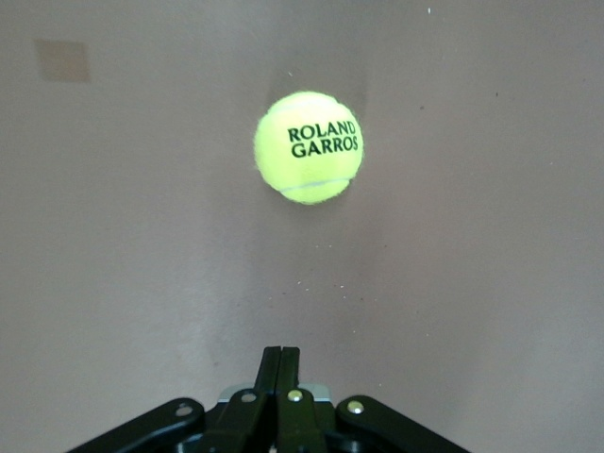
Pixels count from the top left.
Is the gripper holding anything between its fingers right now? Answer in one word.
No
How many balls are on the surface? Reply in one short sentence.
There is one ball on the surface.
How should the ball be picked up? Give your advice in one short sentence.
Open the fingers wide, close them evenly on both sides of the ball, and grip firmly so it doesn't roll away.
Looking at this photo, what's the depth of pixel (25, 271)? Give it in millimeters.
274
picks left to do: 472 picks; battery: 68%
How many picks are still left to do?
472 picks
